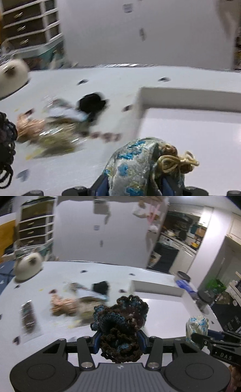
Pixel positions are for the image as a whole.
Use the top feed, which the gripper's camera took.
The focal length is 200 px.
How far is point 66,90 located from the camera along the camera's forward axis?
63.2cm

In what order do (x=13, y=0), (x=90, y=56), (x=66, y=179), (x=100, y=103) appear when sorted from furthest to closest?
(x=90, y=56)
(x=13, y=0)
(x=100, y=103)
(x=66, y=179)

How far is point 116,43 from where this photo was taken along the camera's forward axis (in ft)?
4.36

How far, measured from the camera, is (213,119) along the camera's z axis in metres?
0.42

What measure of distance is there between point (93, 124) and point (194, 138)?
0.757 feet

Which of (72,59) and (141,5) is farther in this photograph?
(72,59)

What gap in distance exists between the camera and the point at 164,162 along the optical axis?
0.12 metres

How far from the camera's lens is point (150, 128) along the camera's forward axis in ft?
1.40

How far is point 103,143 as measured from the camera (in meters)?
0.41

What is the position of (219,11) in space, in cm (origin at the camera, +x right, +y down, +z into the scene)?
(57.2, -54.1, 104.0)

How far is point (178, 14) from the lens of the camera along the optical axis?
3.696 ft

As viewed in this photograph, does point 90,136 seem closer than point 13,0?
Yes

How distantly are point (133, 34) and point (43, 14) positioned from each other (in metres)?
0.58

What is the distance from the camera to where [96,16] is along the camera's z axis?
125.9cm

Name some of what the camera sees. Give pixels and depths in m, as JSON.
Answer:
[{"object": "peach bow", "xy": [29, 127], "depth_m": 0.446}, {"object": "white tray", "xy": [203, 101], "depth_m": 0.454}, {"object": "cream cat plush", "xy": [8, 79], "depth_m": 0.656}]

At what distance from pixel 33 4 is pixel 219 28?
3.695 feet

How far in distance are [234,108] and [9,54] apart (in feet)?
4.30

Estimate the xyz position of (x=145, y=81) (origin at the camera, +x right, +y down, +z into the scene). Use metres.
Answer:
(0.076, -0.050, 0.611)
